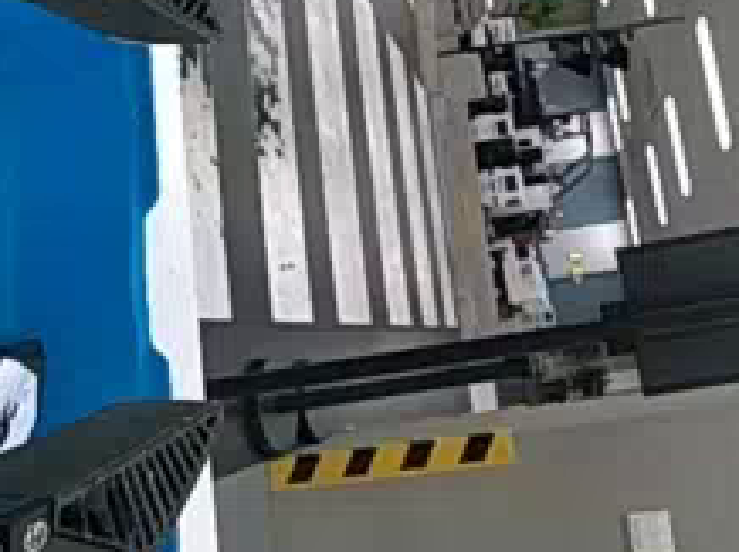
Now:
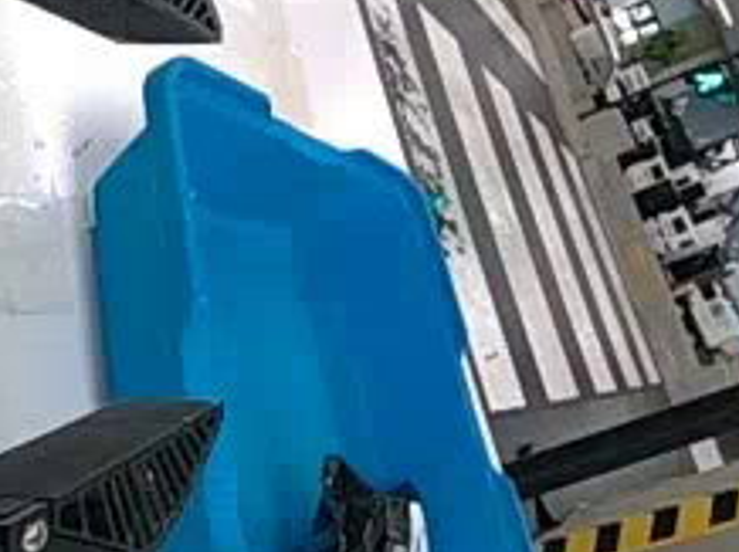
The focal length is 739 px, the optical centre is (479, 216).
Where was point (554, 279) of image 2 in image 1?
[373, 205]
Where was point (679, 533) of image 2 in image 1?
[429, 465]
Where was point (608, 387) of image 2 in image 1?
[403, 321]
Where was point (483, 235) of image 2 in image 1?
[307, 143]
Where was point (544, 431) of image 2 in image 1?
[325, 350]
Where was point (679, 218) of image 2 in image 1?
[512, 176]
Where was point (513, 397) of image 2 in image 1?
[302, 312]
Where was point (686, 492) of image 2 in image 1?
[446, 429]
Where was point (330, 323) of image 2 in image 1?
out of view
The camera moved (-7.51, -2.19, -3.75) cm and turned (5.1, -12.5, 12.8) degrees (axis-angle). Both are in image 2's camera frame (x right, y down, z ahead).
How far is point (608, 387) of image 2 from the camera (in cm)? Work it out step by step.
In image 1: (403, 321)
Lens distortion: small
Corrected for the turn = (403, 321) rotated by (-5.1, 12.5, -12.8) degrees = (597, 386)
Disparity in x = 597 - 608 = -11 px
Pixels from centre = 597 - 479 = 118 px
Depth = (focal length * move right - pixels from centre * move ahead) / disparity = (739 * (-7.51) - 118 * (-3.75)) / (-11) = (-5549.89 - (-442.5)) / (-11) = -5107.39 / (-11) = 464.3 cm
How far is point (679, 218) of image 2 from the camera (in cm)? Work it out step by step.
In image 1: (512, 176)
Lens distortion: small
Corrected for the turn = (512, 176) rotated by (-5.1, 12.5, -12.8) degrees = (674, 216)
Disparity in x = 674 - 679 = -5 px, too small to triangulate
Estimated depth ~ 834.6 cm
